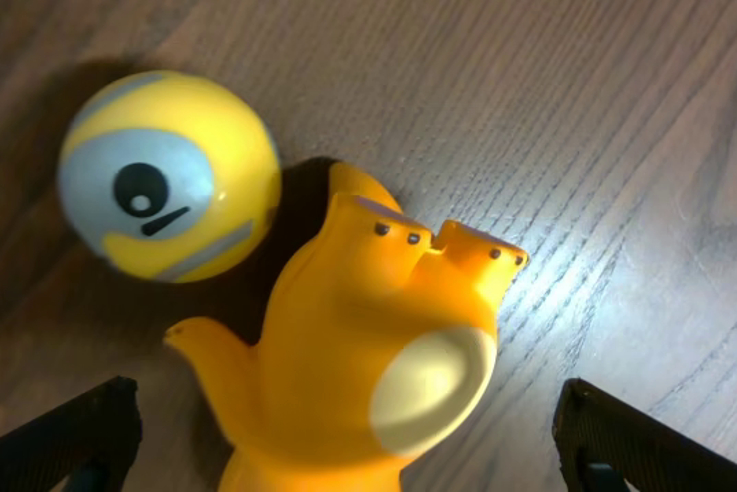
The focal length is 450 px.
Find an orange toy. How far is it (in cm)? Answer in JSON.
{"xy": [357, 384], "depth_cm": 10.4}
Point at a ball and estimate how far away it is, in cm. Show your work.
Position in the image: (168, 175)
Endpoints: (58, 176), (279, 176)
Apparent size = 279 - 58 = 221 px
True size ~ 5.5 cm
Depth = focal length * true size / apparent size = 450 * 5.5 / 221 = 11.2 cm
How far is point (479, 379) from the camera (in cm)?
11.5
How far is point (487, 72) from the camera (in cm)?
16.6
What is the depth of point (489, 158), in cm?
17.1
